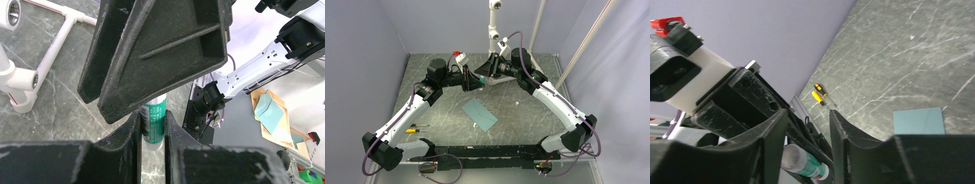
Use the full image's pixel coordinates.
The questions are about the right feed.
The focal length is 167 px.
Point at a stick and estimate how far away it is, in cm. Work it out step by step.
Position in the image: (803, 163)
Endpoints: (801, 174), (808, 153)
Size in the image = sqrt((808 - 801)**2 + (174 - 153)**2) = 22 px
Real size ~ 1.8 cm
Distance = focal length * real size / size in the image = 167 * 1.8 / 22 = 13.7 cm
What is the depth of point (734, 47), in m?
0.608
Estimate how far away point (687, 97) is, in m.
0.144
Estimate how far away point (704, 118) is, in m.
0.136
